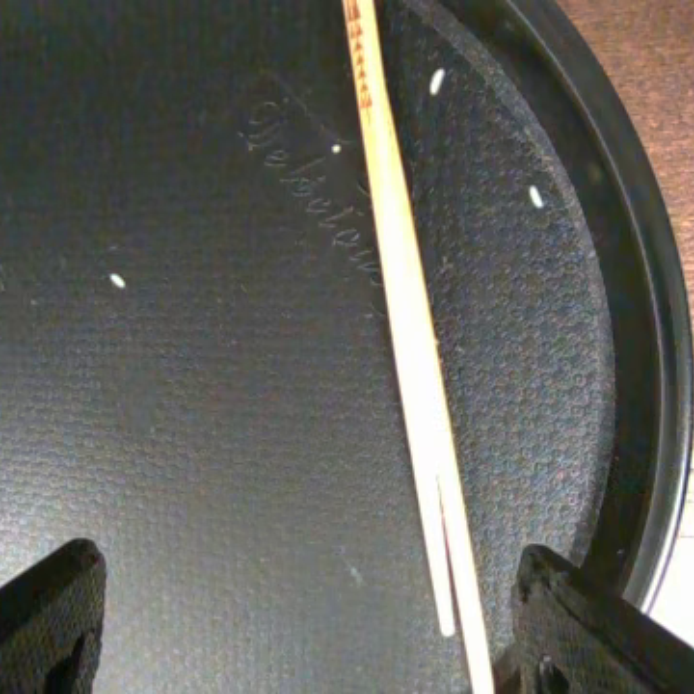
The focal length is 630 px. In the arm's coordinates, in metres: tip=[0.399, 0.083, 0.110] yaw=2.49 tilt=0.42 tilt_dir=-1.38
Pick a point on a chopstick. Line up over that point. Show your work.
Chopstick: at (415, 346)
Where the gripper would land: (415, 407)
Error right in the picture: about -0.001 m
Error up in the picture: about 0.021 m
Picture right, in the arm's axes = (cos(yaw), sin(yaw)) = (cos(2.49), sin(2.49)) = (-0.795, 0.606)
Picture up, in the arm's axes = (-sin(yaw), cos(yaw)) = (-0.606, -0.795)
Move = error right * picture right + error up * picture up = -0.001 * (-0.795, 0.606) + 0.021 * (-0.606, -0.795) = (-0.012, -0.017) m
Target = tip + move = (0.399, 0.083) + (-0.012, -0.017) = (0.387, 0.066) m
Length of the move = sqrt((-0.012)^2 + (-0.017)^2) = 0.021 m
Lined up to begin with (within 0.02 m)? 0.021 >= 0.02, so no
